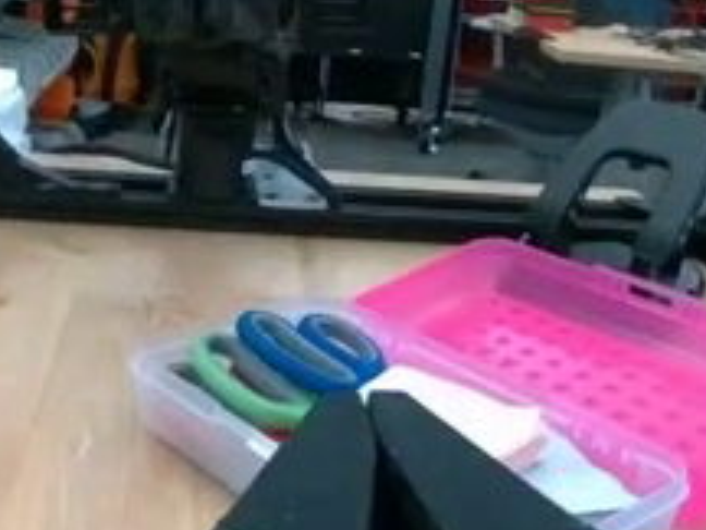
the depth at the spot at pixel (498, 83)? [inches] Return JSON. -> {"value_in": 135.4}
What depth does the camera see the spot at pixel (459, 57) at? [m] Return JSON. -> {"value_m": 4.209}
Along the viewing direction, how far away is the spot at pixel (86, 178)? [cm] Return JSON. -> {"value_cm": 76.3}
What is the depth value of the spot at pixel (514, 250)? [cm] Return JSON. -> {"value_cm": 63.4}
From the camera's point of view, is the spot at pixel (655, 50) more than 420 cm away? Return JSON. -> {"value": false}
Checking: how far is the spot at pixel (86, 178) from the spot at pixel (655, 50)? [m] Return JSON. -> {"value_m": 2.129}
